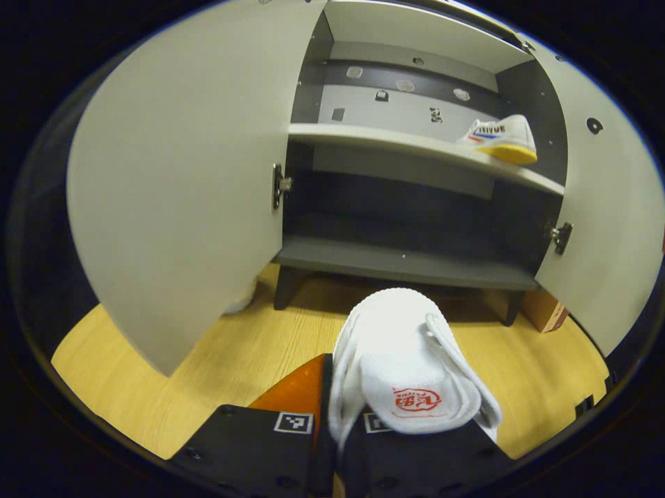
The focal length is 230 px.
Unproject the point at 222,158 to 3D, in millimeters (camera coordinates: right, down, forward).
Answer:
(-86, -81, 145)

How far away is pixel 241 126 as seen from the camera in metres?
0.153

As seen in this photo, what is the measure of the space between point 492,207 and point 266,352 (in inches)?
25.48

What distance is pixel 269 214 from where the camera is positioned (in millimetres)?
263

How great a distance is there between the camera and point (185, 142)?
3.90 inches

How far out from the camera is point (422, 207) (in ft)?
1.735

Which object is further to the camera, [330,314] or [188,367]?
[330,314]

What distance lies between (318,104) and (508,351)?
75.5cm

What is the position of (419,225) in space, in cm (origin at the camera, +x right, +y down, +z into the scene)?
(22.2, -7.0, 53.2)

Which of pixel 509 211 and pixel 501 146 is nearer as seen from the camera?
pixel 501 146

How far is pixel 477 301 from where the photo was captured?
424 mm

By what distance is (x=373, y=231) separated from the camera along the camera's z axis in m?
0.453

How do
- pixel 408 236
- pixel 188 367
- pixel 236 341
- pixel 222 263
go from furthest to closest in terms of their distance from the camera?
1. pixel 408 236
2. pixel 236 341
3. pixel 188 367
4. pixel 222 263

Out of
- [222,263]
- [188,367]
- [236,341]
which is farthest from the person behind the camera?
[236,341]

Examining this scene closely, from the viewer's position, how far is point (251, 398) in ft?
0.676

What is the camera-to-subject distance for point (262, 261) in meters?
0.273

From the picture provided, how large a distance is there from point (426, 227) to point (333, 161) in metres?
0.295

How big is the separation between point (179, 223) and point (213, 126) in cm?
8.2

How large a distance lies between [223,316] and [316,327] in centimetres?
16.6

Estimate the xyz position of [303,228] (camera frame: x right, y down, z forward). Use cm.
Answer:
(-5.6, -4.6, 43.0)

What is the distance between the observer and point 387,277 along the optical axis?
311 millimetres

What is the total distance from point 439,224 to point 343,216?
0.261 m

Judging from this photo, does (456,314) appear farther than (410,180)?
No
